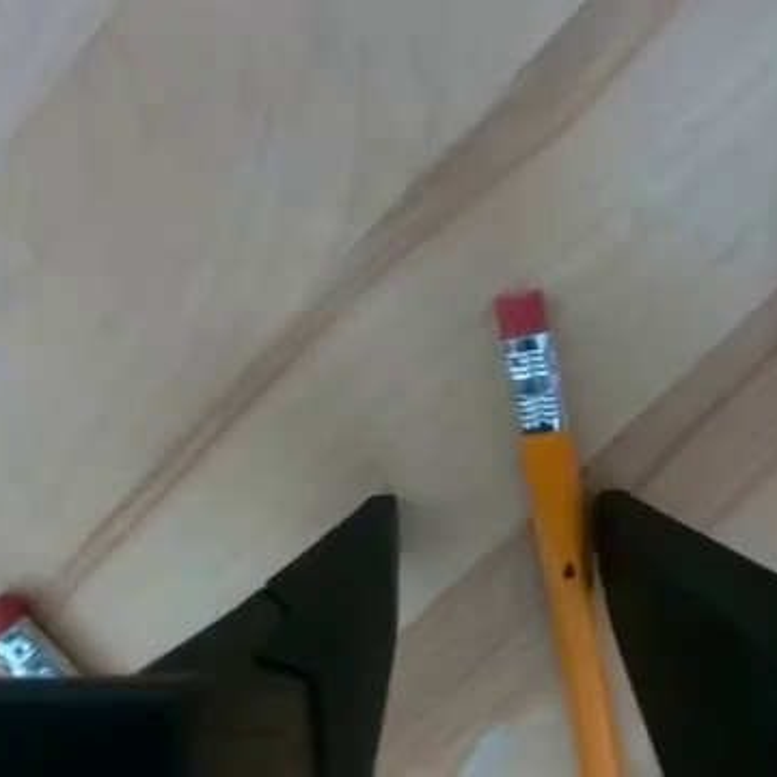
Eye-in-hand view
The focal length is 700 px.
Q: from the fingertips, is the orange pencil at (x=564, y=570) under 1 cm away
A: No.
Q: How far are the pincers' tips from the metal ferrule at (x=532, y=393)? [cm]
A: 2.8
